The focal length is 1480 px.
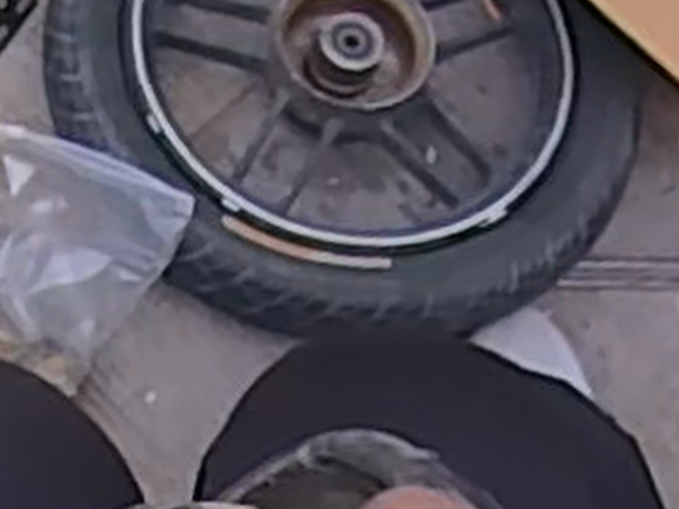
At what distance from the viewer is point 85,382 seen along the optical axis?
848 mm

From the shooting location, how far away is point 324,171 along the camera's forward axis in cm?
95.5

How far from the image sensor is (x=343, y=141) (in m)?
0.922

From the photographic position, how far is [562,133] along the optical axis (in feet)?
3.059

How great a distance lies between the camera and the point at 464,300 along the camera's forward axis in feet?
2.869

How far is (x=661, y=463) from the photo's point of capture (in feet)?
3.053

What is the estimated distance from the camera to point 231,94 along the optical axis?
37.95 inches

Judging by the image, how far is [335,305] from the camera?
0.847 metres
